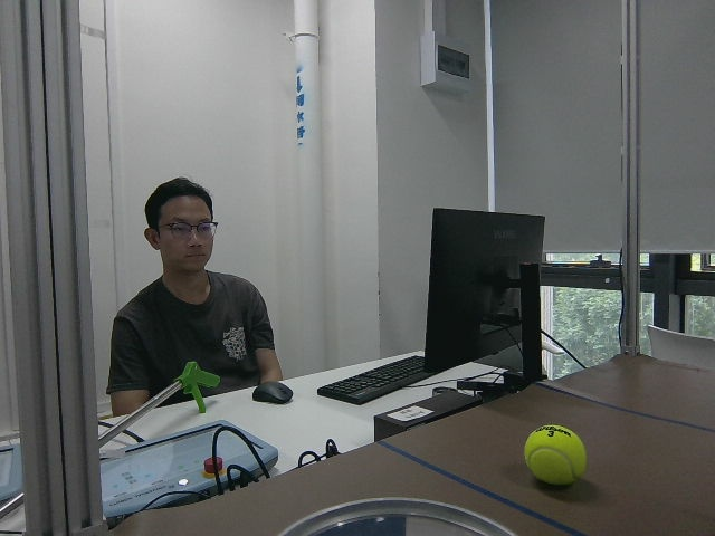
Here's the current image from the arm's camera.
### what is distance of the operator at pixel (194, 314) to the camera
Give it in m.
1.50 m

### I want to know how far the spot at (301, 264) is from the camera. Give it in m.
2.57 m

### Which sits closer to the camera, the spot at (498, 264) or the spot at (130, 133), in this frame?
the spot at (498, 264)

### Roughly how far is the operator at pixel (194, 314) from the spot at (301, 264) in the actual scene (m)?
1.10 m

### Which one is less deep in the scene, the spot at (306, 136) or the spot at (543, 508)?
the spot at (543, 508)

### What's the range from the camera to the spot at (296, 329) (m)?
2.63 m

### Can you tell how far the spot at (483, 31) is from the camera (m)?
2.87 m

